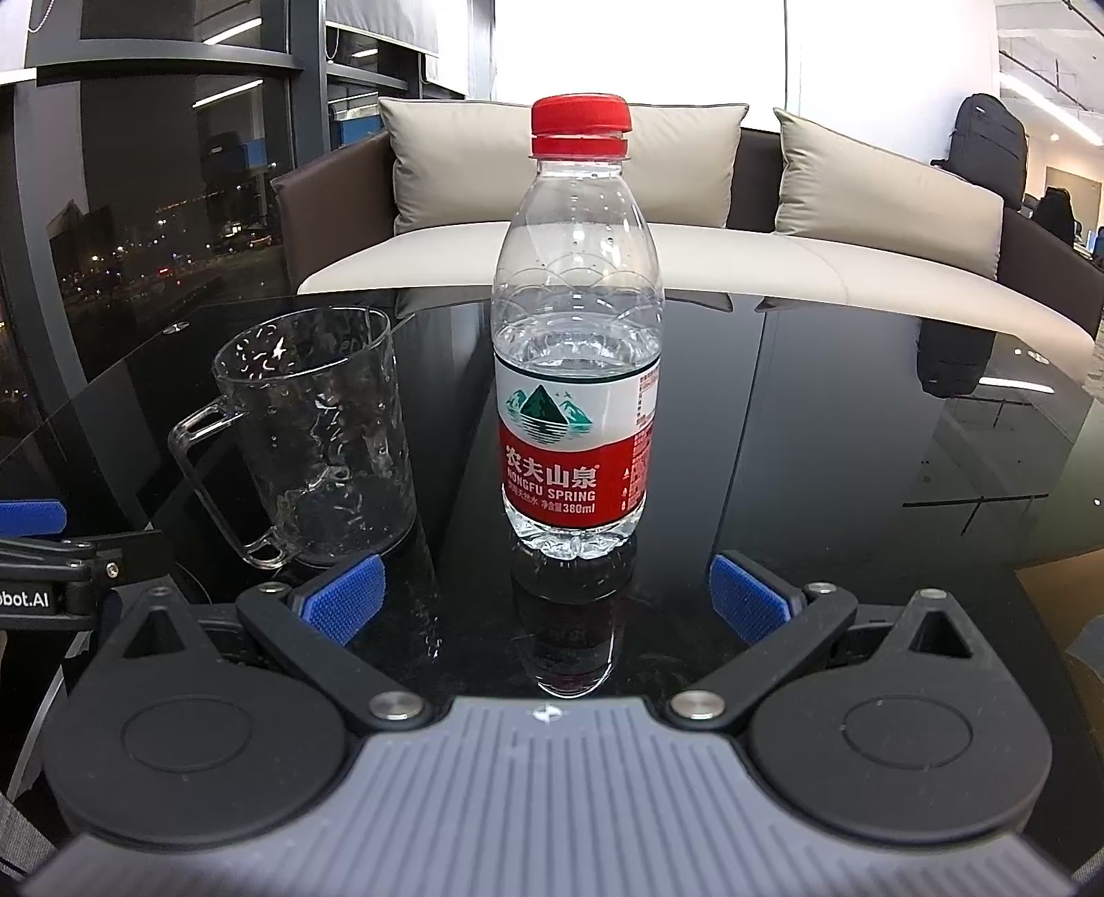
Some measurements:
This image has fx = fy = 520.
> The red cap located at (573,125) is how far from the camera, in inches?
5.4 inches
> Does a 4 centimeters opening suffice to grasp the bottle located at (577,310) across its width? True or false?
False
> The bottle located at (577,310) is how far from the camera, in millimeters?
159 millimeters
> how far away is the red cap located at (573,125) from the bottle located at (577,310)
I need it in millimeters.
60 millimeters
